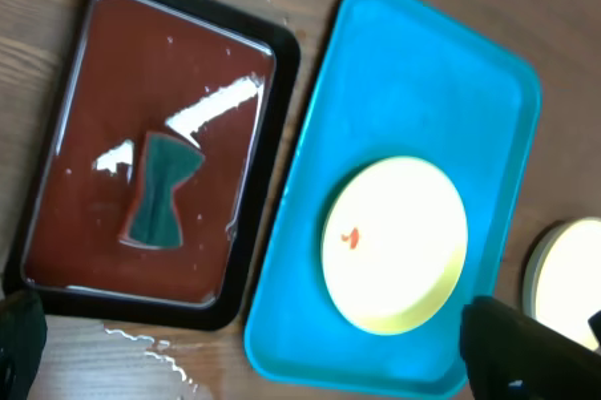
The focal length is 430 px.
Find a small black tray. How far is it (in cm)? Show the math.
Location: (64, 302)
Edges: (46, 128), (267, 189)
Apparent size = √((267 - 46)² + (189 - 128)²) = 229 px
Real size ≈ 19.6 cm
Depth = focal length × real size / apparent size = 430 × 19.6 / 229 = 36.8 cm
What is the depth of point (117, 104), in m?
0.362
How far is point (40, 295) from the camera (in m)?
0.344
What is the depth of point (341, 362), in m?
0.459
